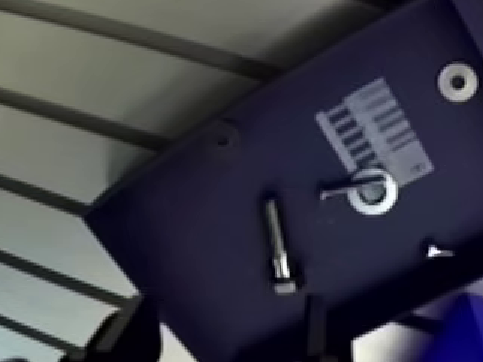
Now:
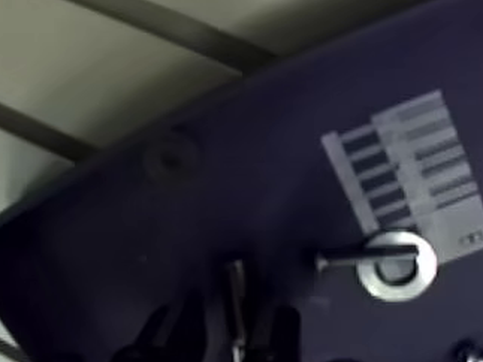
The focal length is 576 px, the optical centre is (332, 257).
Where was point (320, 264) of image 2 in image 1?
[323, 195]
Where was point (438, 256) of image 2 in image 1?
[398, 181]
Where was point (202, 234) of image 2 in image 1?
[246, 186]
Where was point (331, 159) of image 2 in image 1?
[322, 127]
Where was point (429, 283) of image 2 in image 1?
[395, 200]
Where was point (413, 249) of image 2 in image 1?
[381, 177]
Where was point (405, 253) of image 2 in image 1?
[377, 181]
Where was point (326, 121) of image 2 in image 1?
[317, 105]
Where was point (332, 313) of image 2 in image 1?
[336, 229]
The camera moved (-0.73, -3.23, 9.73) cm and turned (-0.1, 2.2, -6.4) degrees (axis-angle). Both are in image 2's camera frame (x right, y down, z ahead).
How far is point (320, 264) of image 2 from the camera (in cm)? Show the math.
Same point in image 1: (323, 195)
Lens distortion: small
Without the rotation = (323, 195) rotated by (0.1, -2.2, 6.4) degrees = (308, 192)
Disparity in y = 192 - 264 = -72 px
Pixels from centre = 192 - 257 = -65 px
Depth = (focal length * move down - pixels from centre * move ahead) / disparity = (576 * (-3.23) - (-65) * 9.73) / (-72) = (-1860.48 - (-632.45)) / (-72) = -1228.03 / (-72) = 17.1 cm
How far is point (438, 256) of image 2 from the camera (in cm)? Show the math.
Same point in image 1: (398, 181)
Lens distortion: small
Without the rotation = (398, 181) rotated by (0.1, -2.2, 6.4) degrees = (384, 187)
Disparity in y = 187 - 256 = -69 px
Pixels from centre = 187 - 257 = -70 px
Depth = (focal length * move down - pixels from centre * move ahead) / disparity = (576 * (-3.23) - (-70) * 9.73) / (-69) = (-1860.48 - (-681.1)) / (-69) = -1179.38 / (-69) = 17.1 cm
